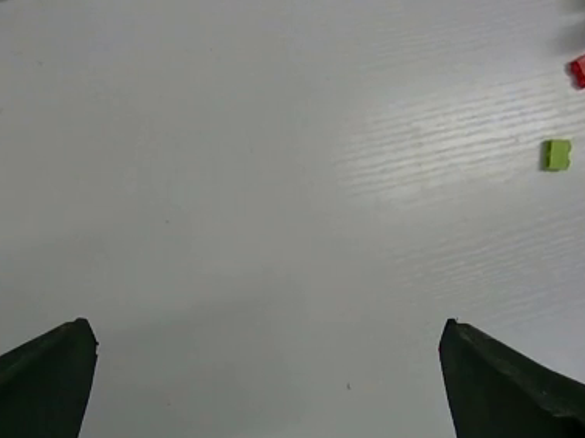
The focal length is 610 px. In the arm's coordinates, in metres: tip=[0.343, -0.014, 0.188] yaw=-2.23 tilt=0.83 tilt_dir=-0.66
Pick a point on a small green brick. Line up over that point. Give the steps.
Small green brick: at (557, 155)
Going straight down, the gripper lands at: (279, 282)
Error right in the image ≈ 0.149 m
Error up in the image ≈ 0.066 m
Image right, in the arm's axes = (cos(yaw), sin(yaw)) = (cos(-2.23), sin(-2.23)) = (-0.612, -0.790)
Image up, in the arm's axes = (-sin(yaw), cos(yaw)) = (0.790, -0.612)
Move = error right * image right + error up * image up = 0.149 * (-0.612, -0.790) + 0.066 * (0.790, -0.612) = (-0.039, -0.158) m
New position = tip + move = (0.343, -0.014) + (-0.039, -0.158) = (0.304, -0.172) m
Length of the move = sqrt((-0.039)^2 + (-0.158)^2) = 0.163 m
Lined up to begin with (within 0.02 m)? 0.163 >= 0.02, so no
